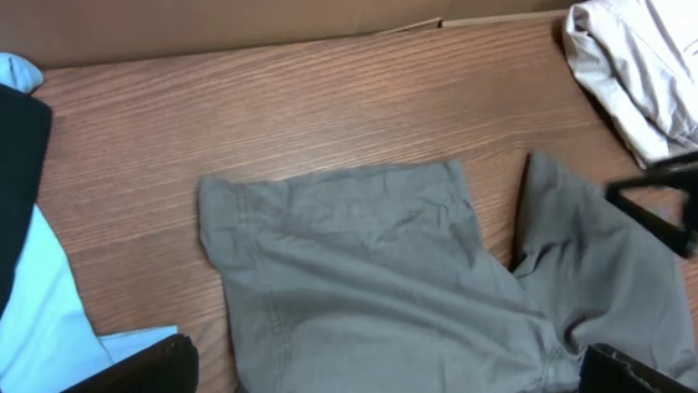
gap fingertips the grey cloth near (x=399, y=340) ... 32.6 centimetres
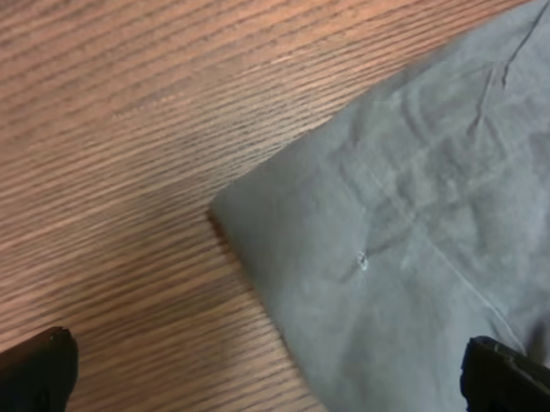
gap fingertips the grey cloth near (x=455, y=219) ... 11.8 centimetres
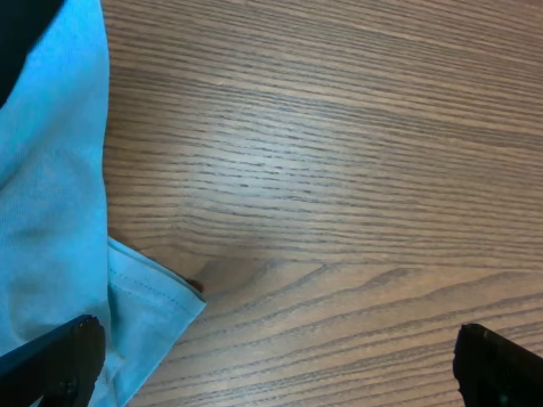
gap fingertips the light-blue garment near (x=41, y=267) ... 12.4 centimetres
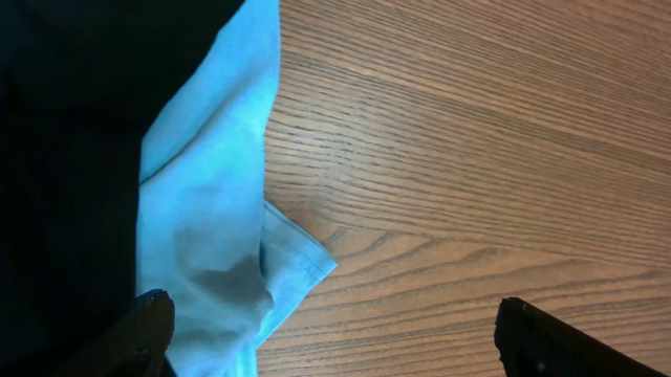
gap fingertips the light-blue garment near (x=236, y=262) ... 9.3 centimetres
